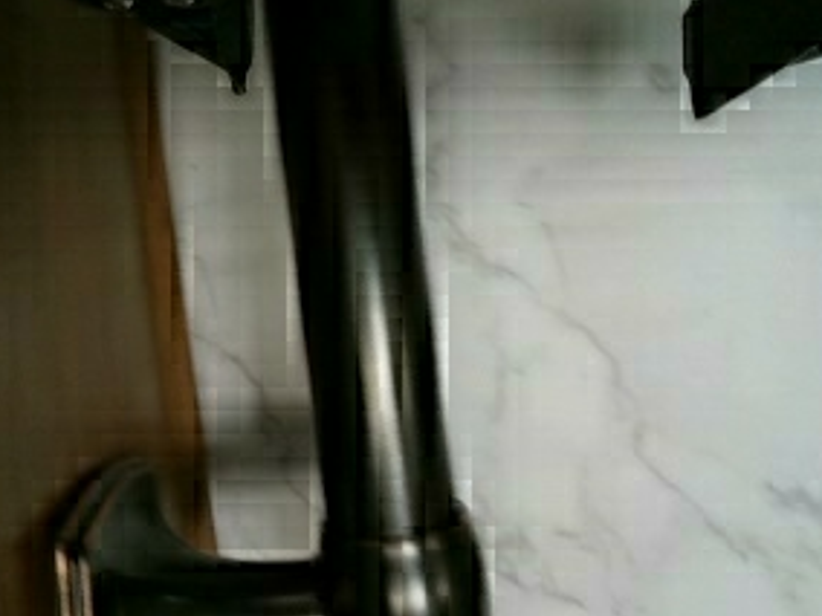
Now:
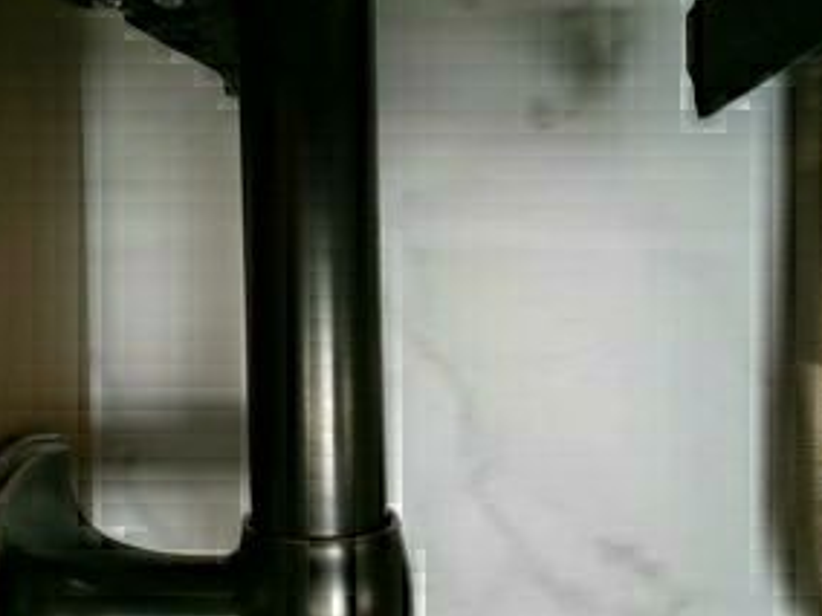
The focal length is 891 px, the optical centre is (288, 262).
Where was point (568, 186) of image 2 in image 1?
[693, 143]
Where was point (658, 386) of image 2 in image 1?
[808, 328]
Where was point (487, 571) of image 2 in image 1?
[655, 527]
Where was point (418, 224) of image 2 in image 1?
[545, 199]
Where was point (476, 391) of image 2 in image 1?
[623, 355]
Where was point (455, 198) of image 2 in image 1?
[580, 169]
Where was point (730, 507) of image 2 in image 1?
out of view
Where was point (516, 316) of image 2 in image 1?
[655, 277]
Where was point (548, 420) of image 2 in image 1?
[699, 375]
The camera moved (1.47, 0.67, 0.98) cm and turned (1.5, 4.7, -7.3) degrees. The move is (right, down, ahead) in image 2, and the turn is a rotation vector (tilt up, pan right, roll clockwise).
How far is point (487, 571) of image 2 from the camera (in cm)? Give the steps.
Same point in image 1: (655, 527)
Lens distortion: small
Corrected for the turn = (655, 527) rotated by (-1.5, -4.7, 7.3) degrees = (538, 584)
Shift in x = 538 - 487 = 51 px
Pixels from centre = 538 - 288 = 250 px
Depth = (focal length * move right - pixels from centre * move ahead) / shift = (891 * 1.47 - 250 * 0.98) / 51 = (1309.77 - 245) / 51 = 1064.77 / 51 = 20.9 cm
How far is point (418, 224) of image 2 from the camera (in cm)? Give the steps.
Same point in image 1: (545, 199)
Lens distortion: small
Corrected for the turn = (545, 199) rotated by (-1.5, -4.7, 7.3) degrees = (472, 251)
Shift in x = 472 - 418 = 54 px
Pixels from centre = 472 - 288 = 184 px
Depth = (focal length * move right - pixels from centre * move ahead) / shift = (891 * 1.47 - 184 * 0.98) / 54 = (1309.77 - 180.32) / 54 = 1129.45 / 54 = 20.9 cm
